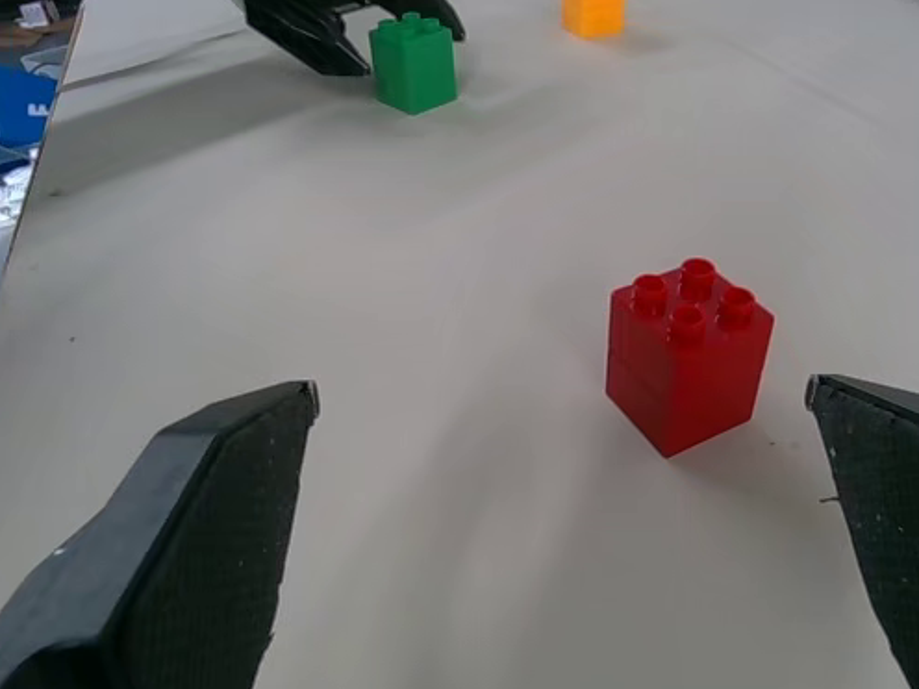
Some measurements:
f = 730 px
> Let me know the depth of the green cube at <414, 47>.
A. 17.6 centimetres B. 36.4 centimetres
B. 36.4 centimetres
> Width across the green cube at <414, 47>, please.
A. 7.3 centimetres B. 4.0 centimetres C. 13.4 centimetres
B. 4.0 centimetres
